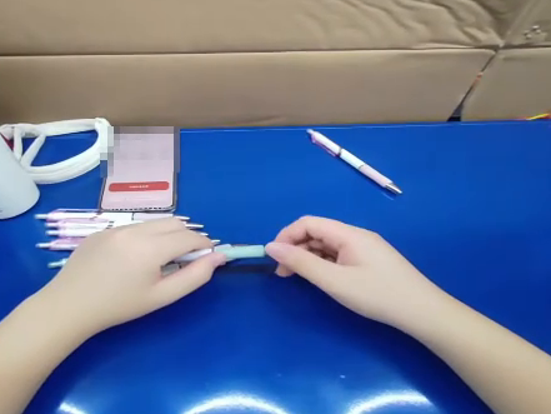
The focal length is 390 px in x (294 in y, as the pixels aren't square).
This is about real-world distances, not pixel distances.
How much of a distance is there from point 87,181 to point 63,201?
0.038 m

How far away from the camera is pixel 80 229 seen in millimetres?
348

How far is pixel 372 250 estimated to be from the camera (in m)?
0.292

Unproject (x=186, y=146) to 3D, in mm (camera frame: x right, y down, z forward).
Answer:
(-106, -95, 447)

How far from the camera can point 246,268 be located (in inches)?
14.22

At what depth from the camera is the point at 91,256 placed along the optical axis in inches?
9.99

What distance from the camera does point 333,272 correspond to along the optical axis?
28.5 cm

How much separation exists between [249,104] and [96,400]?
0.397 meters

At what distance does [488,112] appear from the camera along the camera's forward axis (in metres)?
0.573

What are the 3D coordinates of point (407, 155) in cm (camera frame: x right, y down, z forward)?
(15.0, -8.3, 49.8)

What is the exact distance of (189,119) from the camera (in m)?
0.466

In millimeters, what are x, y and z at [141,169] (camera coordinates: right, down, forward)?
(-148, -54, 411)

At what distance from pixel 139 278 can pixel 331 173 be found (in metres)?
0.266

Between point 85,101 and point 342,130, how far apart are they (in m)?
0.324

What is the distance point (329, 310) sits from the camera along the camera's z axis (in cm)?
34.0

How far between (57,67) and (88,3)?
0.322ft

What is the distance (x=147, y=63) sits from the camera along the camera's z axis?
0.388 m
